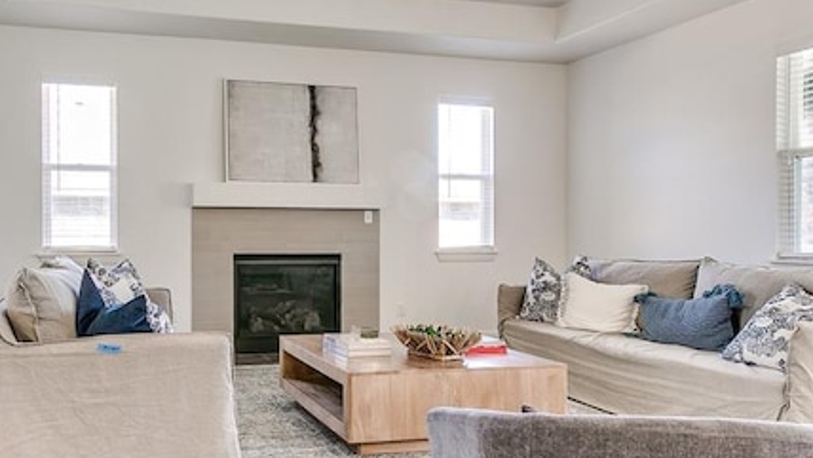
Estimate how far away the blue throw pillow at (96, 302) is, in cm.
268.8
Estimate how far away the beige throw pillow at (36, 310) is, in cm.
261.5
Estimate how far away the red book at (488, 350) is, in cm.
399.4
